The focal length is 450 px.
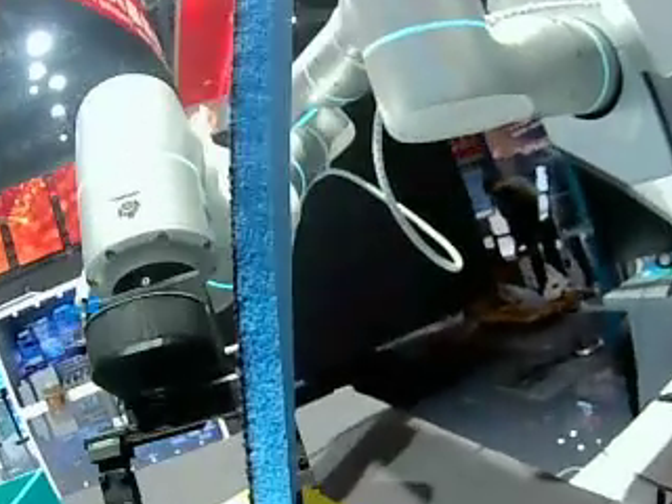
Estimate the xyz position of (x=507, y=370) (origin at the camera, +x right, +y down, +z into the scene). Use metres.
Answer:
(1.106, 0.719, 2.623)

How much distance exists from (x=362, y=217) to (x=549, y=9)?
2.179 m

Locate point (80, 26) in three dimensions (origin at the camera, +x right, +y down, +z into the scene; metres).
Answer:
(-2.747, -2.707, 3.969)

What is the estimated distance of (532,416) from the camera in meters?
1.931

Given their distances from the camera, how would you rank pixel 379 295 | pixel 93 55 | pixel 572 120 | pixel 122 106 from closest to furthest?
1. pixel 122 106
2. pixel 572 120
3. pixel 379 295
4. pixel 93 55

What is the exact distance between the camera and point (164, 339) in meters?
0.187

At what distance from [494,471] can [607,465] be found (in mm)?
399

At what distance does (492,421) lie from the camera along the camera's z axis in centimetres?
205.7

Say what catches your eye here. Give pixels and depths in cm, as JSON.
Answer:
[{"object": "insole", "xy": [265, 288], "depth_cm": 6.4}]

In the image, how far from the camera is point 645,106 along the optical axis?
39.8 centimetres

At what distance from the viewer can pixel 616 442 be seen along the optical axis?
70.7 centimetres

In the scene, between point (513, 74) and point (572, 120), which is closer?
point (513, 74)

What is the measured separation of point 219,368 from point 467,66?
30.0cm

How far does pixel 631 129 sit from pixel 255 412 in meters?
0.548

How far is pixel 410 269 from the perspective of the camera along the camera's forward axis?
2747mm

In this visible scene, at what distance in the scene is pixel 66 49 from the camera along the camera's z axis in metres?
4.203

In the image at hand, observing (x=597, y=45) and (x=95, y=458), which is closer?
(x=95, y=458)

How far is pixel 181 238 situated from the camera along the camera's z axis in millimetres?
273
